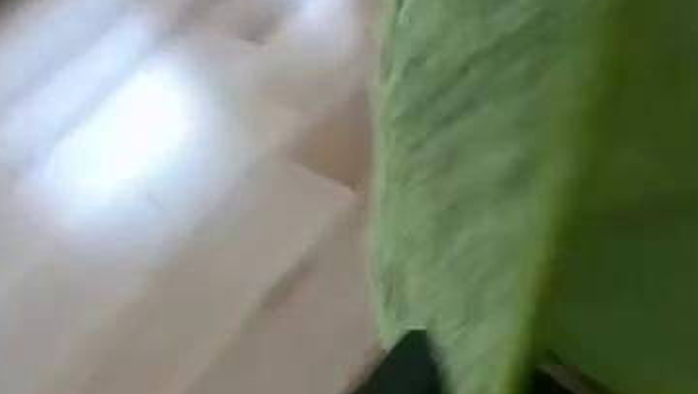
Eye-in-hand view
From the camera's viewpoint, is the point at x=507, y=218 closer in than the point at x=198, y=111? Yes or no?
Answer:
yes
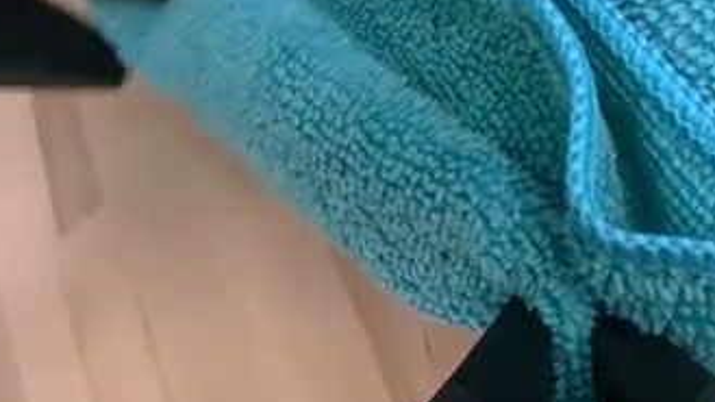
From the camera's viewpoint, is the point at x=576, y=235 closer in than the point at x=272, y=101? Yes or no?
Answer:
yes
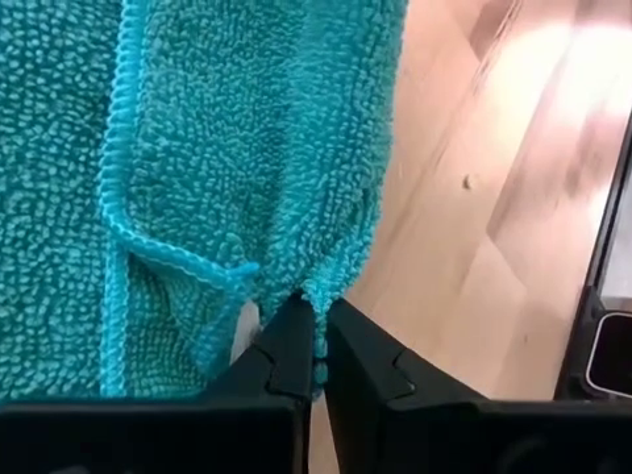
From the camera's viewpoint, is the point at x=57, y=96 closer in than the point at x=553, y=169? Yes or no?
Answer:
yes
